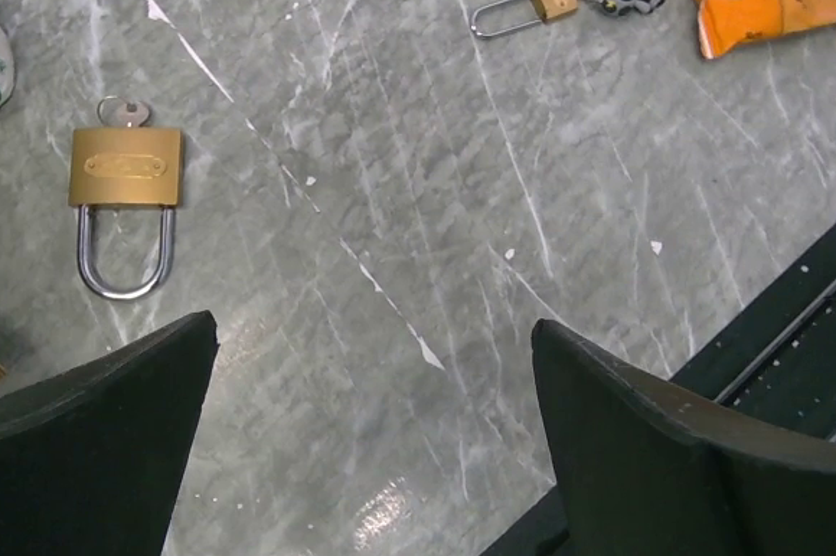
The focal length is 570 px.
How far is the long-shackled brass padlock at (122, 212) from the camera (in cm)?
37.4
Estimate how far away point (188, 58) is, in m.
0.384
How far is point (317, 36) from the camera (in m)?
0.396
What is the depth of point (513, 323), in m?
0.376
